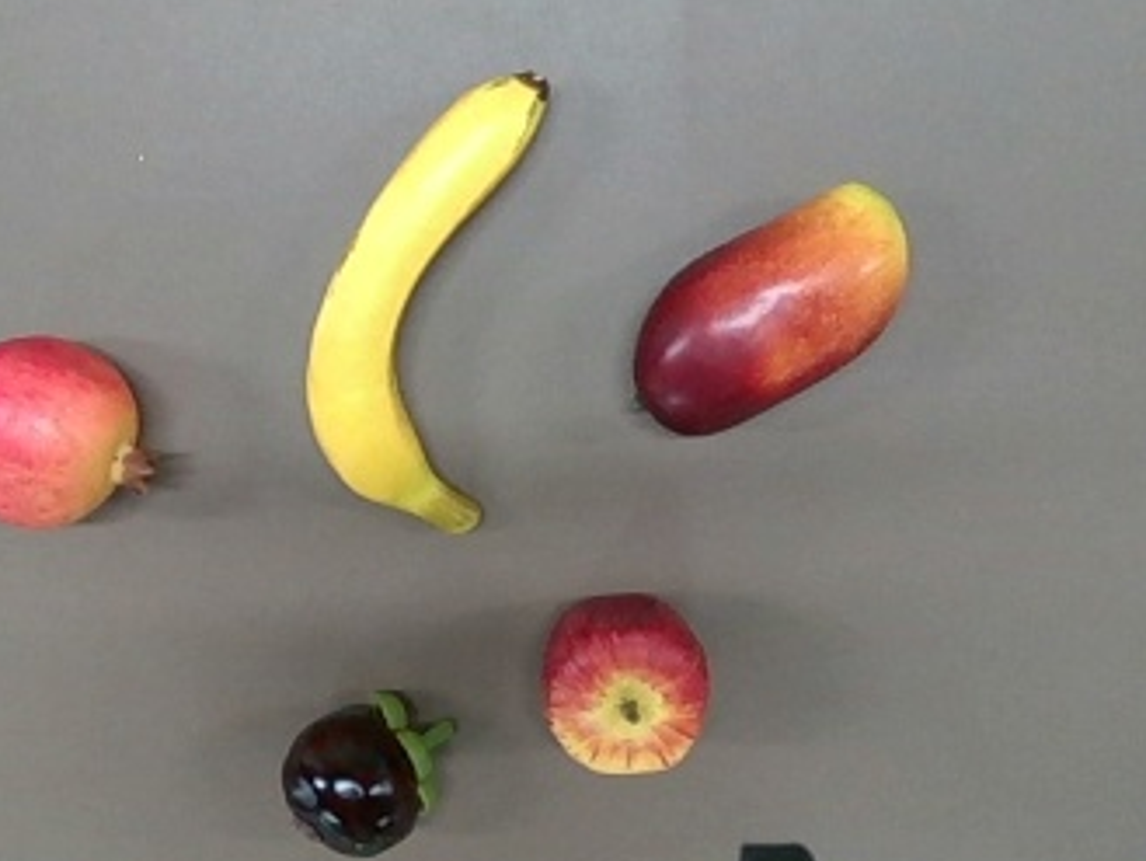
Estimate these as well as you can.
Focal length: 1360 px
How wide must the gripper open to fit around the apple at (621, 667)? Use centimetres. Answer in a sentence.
Measured across, the apple at (621, 667) comes to 6.4 centimetres.
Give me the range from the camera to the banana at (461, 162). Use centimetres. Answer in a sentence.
The banana at (461, 162) is at a depth of 52.1 centimetres.
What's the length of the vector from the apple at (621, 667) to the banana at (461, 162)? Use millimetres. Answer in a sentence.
The vector from the apple at (621, 667) to the banana at (461, 162) has a length of 205 millimetres.
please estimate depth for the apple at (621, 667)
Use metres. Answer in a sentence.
The distance from the camera to the apple at (621, 667) is 0.525 metres.
